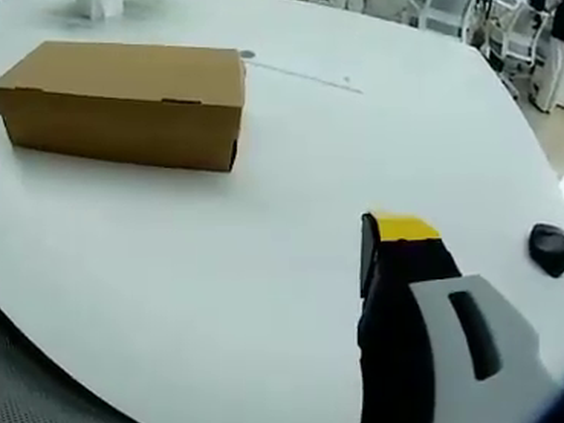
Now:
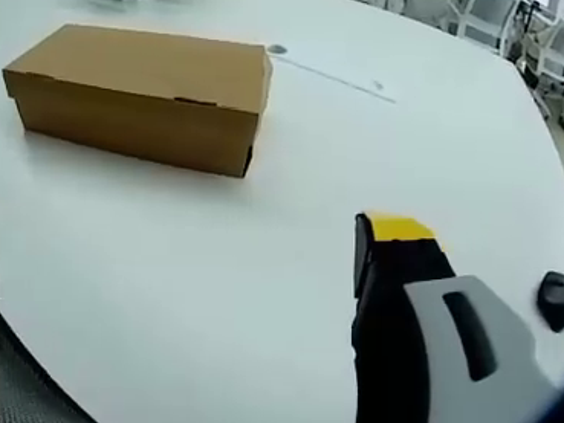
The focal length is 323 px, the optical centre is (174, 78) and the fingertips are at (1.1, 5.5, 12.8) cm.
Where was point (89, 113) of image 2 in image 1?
[77, 122]
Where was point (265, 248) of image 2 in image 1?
[259, 236]
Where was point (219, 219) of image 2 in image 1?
[209, 214]
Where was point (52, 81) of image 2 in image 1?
[40, 94]
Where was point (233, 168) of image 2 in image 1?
[219, 164]
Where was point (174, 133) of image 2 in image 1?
[160, 134]
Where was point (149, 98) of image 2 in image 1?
[135, 102]
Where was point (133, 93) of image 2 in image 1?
[120, 99]
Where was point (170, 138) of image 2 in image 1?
[157, 139]
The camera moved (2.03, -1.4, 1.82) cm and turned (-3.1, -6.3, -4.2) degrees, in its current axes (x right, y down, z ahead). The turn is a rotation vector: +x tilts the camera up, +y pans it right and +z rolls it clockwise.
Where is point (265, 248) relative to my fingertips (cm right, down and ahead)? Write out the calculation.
Same point in image 1: (259, 236)
Lens distortion: too large to triangulate
Estimated depth ~ 25.7 cm
Right of the camera ~ 8.3 cm
Down from the camera ~ 15.5 cm
From the fingertips = (right, down, depth) - fingertips = (8.3, 15.5, 25.7) - (1.1, 5.5, 12.8) = (7.2, 10.0, 12.9) cm
Would closing now pinch that exact spot? no
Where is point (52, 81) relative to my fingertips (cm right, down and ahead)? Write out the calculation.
Same point in image 1: (40, 94)
Lens distortion: too large to triangulate
Estimated depth ~ 33.4 cm
Right of the camera ~ -13.2 cm
Down from the camera ~ 0.3 cm
From the fingertips = (right, down, depth) - fingertips = (-13.2, 0.3, 33.4) - (1.1, 5.5, 12.8) = (-14.3, -5.2, 20.6) cm
Would closing now pinch that exact spot? no
